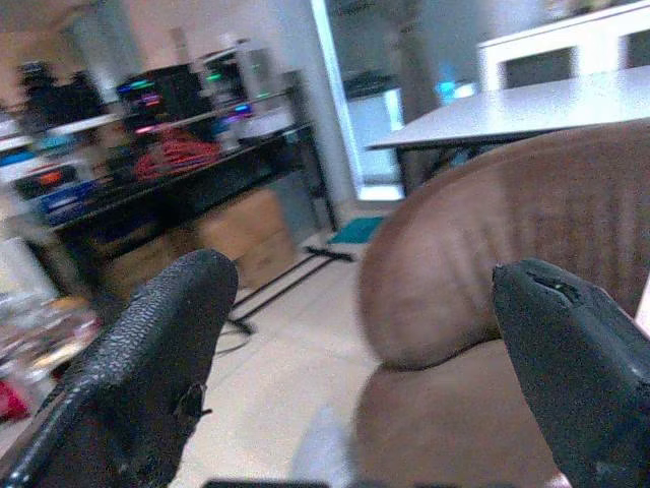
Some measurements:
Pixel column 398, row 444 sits 634 millimeters from the camera.
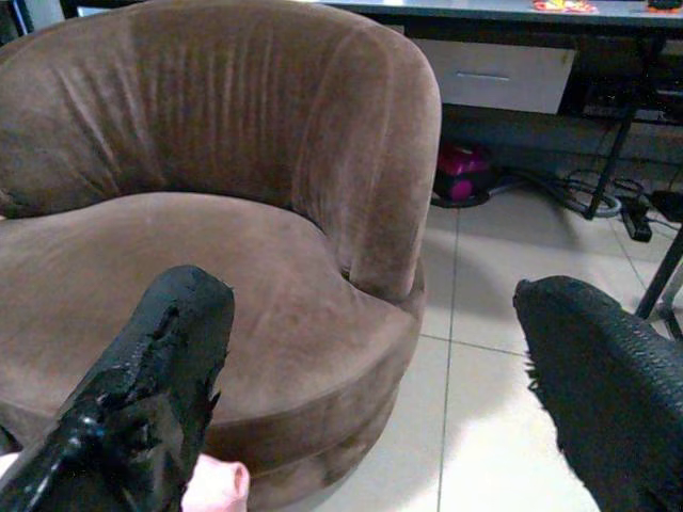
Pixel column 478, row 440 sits 847 millimeters from the camera.
